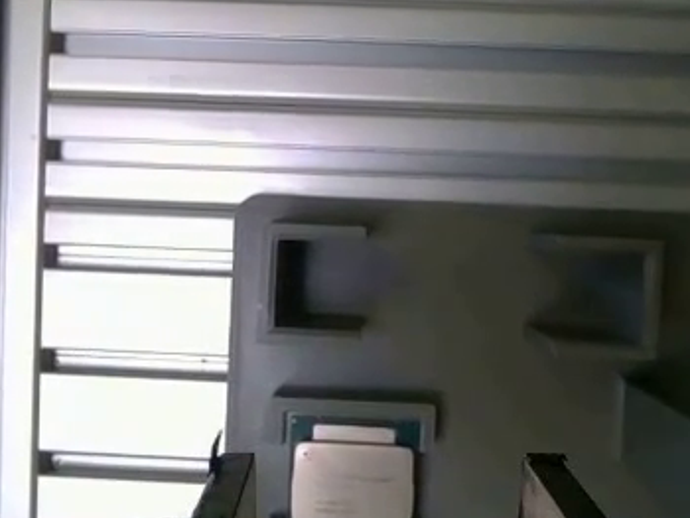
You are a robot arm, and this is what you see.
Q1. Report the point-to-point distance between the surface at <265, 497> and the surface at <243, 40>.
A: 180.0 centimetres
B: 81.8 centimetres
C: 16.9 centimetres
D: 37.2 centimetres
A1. C: 16.9 centimetres

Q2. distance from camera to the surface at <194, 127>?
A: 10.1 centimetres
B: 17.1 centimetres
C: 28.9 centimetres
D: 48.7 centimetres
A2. C: 28.9 centimetres

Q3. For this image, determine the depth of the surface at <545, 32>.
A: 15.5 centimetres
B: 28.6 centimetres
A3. B: 28.6 centimetres

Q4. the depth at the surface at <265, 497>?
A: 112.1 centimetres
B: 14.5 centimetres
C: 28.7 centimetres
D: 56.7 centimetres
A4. C: 28.7 centimetres

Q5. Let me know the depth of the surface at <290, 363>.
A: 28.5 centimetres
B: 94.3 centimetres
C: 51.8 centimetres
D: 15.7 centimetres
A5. A: 28.5 centimetres

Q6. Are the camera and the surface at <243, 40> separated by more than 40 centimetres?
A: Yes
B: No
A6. B: No

